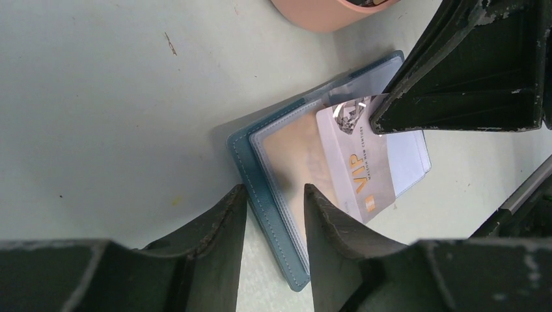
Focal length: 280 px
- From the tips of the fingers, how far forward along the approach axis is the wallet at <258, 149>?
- About 0.014 meters.
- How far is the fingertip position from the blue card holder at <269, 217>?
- About 0.017 meters.
